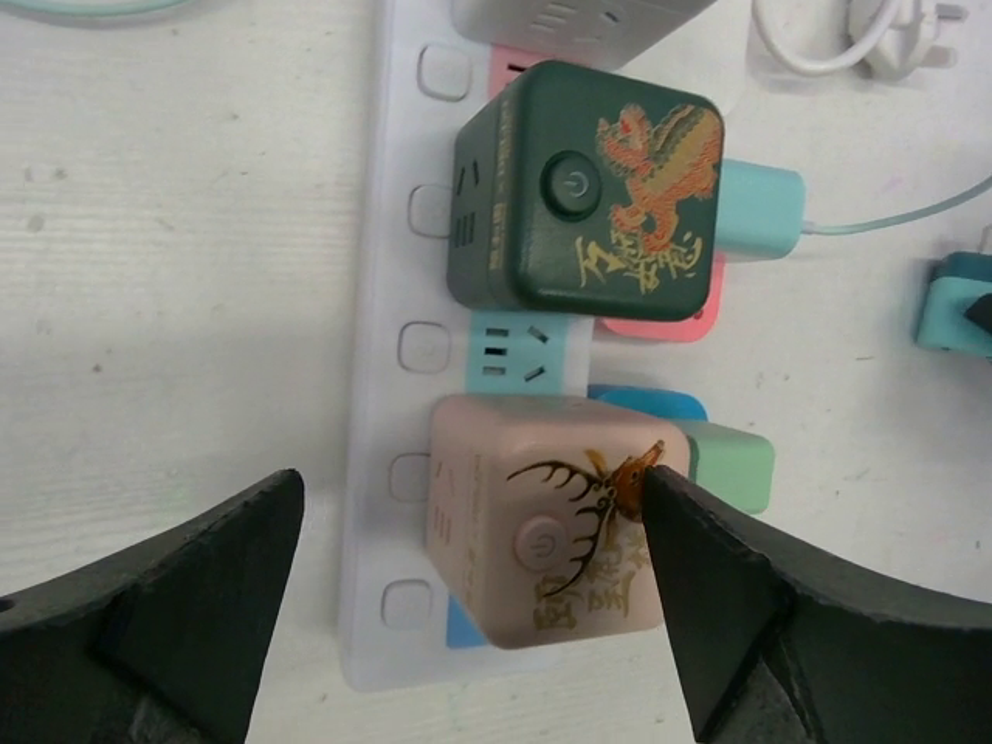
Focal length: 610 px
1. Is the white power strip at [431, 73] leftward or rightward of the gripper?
Left.
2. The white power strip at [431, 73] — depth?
0.176 m.
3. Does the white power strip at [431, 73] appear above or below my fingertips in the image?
Above.
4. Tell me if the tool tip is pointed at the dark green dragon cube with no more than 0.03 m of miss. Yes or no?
No.
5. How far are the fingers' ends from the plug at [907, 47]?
0.266 m.
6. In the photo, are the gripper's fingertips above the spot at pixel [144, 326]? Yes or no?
No.
